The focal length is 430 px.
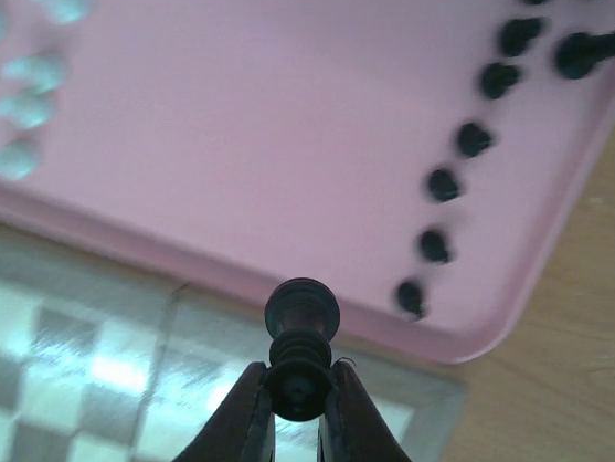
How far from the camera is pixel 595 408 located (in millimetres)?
234

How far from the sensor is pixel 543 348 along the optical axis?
0.227 metres

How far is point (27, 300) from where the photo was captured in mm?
191

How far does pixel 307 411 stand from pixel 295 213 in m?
0.135

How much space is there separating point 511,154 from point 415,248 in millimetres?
63

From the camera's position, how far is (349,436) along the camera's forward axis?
0.202 feet

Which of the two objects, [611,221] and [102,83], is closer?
[102,83]

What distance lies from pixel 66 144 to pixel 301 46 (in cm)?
11.8

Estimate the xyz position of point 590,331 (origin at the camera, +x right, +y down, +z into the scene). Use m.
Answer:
(0.146, 0.052, 0.225)

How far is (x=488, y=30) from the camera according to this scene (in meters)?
0.194

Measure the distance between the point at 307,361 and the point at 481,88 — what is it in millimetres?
166

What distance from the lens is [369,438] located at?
0.061 m

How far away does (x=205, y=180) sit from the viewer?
20.5 centimetres

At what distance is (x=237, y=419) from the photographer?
0.066m

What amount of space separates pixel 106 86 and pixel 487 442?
0.266 metres

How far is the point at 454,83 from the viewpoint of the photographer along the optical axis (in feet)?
0.651

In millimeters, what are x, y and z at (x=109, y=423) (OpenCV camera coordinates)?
(-95, 93, 204)

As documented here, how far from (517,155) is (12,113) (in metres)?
0.236

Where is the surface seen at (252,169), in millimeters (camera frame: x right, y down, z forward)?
(-26, -29, 204)

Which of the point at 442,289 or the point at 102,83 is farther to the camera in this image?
the point at 442,289
